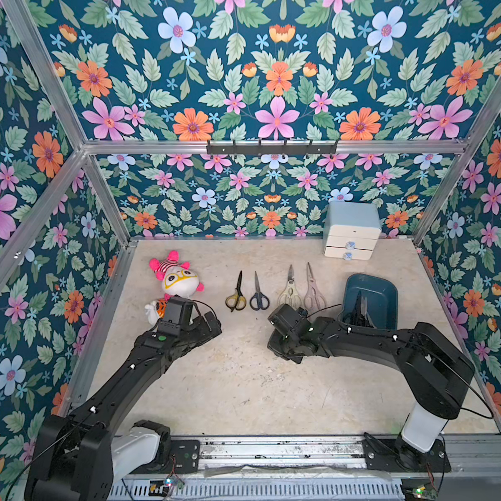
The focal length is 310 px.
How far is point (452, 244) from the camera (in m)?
1.059
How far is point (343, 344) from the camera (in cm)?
59.5
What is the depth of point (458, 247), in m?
1.031
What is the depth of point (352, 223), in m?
1.057
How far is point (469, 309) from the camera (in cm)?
97.5
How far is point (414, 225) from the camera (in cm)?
122.6
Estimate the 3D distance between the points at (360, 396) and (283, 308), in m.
0.370
